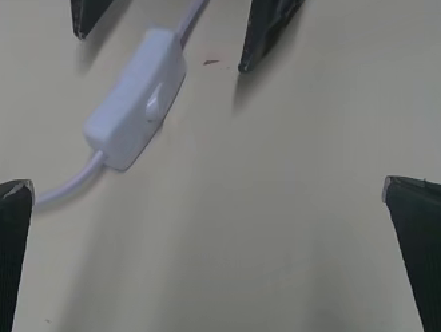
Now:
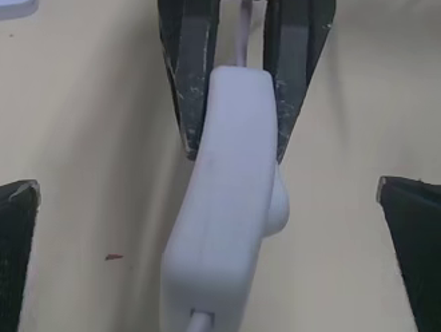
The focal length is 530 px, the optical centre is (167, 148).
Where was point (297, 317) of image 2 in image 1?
[389, 95]
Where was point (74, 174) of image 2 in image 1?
[172, 3]
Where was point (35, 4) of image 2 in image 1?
out of view
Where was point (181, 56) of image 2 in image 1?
moved
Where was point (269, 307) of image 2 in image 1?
[361, 88]
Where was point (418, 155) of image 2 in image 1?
out of view
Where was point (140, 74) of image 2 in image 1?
out of view
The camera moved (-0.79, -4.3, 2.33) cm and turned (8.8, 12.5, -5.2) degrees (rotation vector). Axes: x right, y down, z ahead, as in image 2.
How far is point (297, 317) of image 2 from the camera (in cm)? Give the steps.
Match in image 1: (389, 95)
Lens distortion: small
With the camera's turn undone = (389, 95) rotated by (-8.8, -12.5, 5.2) degrees = (262, 192)
Shift in y = 192 - 317 = -125 px
Pixels from centre = 192 - 148 = 44 px
Depth = (focal length · move down - pixels from centre · move ahead) / shift = (530 · (-4.3) - 44 · 2.33) / (-125) = (-2279 - 102.52) / (-125) = -2381.52 / (-125) = 19.1 cm
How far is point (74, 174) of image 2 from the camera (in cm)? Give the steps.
Match in image 1: (172, 3)
Lens distortion: small
With the camera's turn undone = (172, 3) rotated by (-8.8, -12.5, 5.2) degrees = (66, 82)
Shift in y = 82 - 174 = -92 px
Pixels from centre = 82 - 148 = -66 px
Depth = (focal length · move down - pixels from centre · move ahead) / shift = (530 · (-4.3) - (-66) · 2.33) / (-92) = (-2279 - (-153.78)) / (-92) = -2125.22 / (-92) = 23.1 cm
